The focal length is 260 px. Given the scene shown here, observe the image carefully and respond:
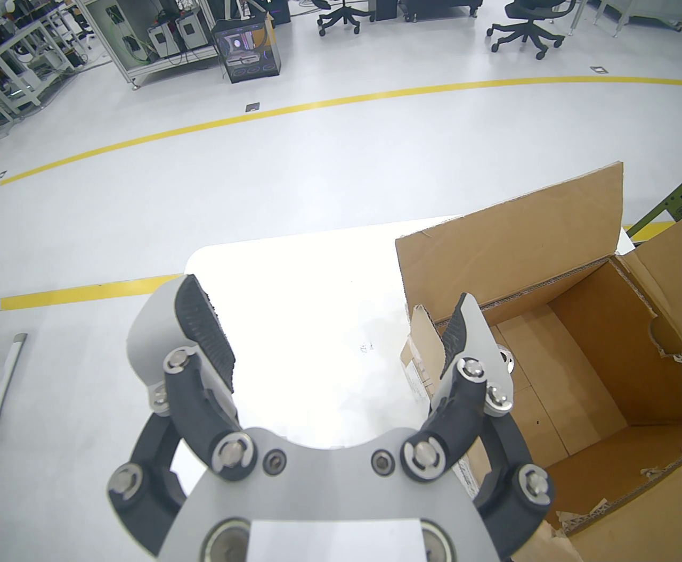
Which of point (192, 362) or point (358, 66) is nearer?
point (192, 362)

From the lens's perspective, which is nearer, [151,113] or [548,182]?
[548,182]

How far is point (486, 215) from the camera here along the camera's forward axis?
281mm

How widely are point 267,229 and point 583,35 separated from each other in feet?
12.927

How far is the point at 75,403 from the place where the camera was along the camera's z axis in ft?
3.548

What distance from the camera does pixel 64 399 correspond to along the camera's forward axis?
1.095 m

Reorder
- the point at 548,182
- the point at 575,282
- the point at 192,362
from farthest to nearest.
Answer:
the point at 548,182 → the point at 575,282 → the point at 192,362

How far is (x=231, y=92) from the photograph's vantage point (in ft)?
7.060

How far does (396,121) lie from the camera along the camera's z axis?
5.726 ft

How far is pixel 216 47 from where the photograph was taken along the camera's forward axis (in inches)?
87.09

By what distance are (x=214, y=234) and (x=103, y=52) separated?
409.8 cm

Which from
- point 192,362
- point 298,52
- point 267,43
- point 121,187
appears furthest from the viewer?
point 298,52

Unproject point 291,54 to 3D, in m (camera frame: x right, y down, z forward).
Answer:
(-0.399, -2.276, 2.407)

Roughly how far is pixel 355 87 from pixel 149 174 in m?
1.716

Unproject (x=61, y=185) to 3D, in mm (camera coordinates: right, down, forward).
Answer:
(-2137, -779, 1842)

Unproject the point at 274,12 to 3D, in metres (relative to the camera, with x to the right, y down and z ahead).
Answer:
(-0.667, -3.128, 2.709)

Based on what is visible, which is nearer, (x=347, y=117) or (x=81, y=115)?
(x=347, y=117)

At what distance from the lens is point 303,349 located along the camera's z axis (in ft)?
1.569

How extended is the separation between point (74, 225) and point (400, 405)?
228.1cm

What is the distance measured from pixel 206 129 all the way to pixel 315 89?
0.936 metres

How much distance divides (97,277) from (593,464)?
2032mm

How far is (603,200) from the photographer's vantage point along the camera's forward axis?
290mm

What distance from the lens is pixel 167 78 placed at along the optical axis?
2.443 meters
